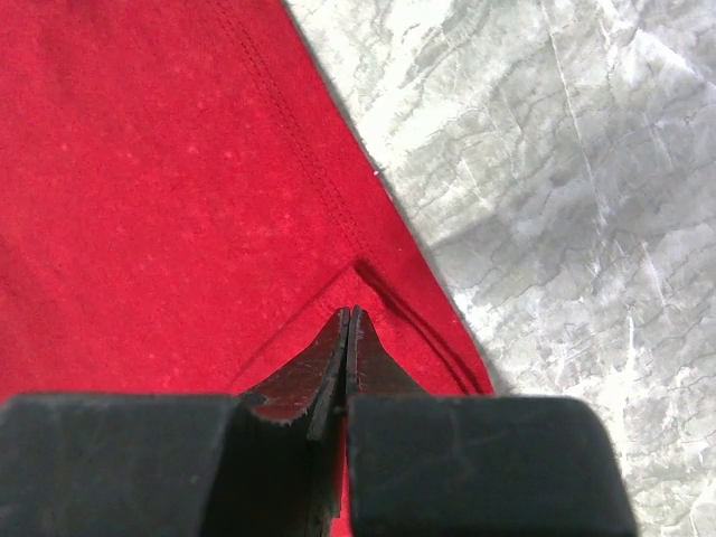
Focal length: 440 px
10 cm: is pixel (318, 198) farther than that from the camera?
yep
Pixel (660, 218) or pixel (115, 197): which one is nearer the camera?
pixel (660, 218)
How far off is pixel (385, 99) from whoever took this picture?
15.7 cm
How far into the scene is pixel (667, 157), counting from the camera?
13.9 cm
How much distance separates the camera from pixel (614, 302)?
15.8 cm
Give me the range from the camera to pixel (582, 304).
16.2 cm
